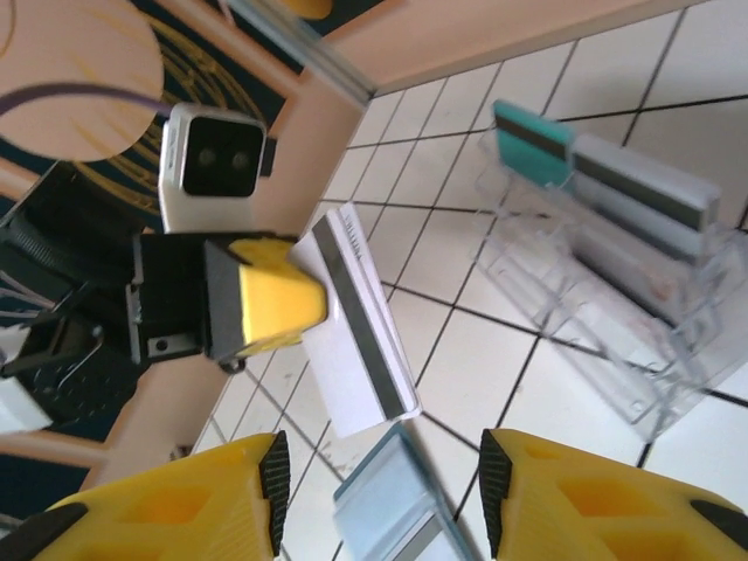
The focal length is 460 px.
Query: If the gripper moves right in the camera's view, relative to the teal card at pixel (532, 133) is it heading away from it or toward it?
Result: toward it
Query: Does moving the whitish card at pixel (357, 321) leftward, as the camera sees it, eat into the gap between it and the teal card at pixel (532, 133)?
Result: no
